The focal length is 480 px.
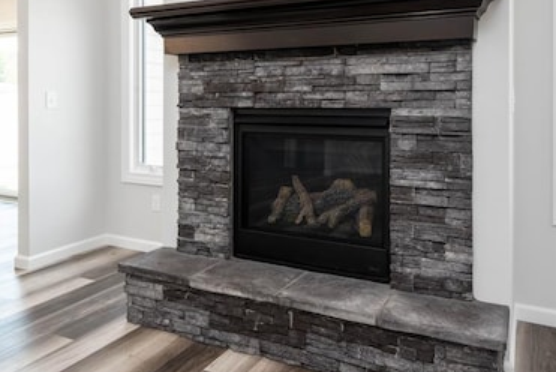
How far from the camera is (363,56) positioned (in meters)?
2.10

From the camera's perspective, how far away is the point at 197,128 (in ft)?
8.70

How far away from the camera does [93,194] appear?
3948 mm

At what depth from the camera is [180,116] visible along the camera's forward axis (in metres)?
2.71

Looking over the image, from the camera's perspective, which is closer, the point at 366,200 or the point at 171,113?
the point at 366,200

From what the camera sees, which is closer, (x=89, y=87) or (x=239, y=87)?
(x=239, y=87)

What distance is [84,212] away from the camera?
3.89m

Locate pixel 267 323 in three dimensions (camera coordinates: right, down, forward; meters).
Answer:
(-0.04, 0.60, 2.21)

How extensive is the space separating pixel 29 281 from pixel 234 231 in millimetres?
1552

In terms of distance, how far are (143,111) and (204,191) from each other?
59.5 inches

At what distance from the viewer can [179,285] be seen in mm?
2419

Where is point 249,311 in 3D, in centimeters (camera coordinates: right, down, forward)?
(-12, 56, 225)

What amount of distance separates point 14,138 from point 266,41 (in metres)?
5.20

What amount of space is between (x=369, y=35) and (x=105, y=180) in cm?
275

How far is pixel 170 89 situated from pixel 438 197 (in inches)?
64.1

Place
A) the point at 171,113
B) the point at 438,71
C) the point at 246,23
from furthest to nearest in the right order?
the point at 171,113 → the point at 246,23 → the point at 438,71

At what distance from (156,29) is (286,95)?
34.4 inches

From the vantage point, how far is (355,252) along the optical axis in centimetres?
229

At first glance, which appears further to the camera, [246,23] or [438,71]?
[246,23]

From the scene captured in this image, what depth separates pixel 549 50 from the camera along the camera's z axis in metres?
2.28

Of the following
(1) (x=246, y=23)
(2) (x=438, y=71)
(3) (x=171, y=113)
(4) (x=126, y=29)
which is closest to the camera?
(2) (x=438, y=71)

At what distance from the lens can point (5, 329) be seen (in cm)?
260

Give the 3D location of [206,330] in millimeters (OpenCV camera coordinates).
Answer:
(-331, 677, 2389)
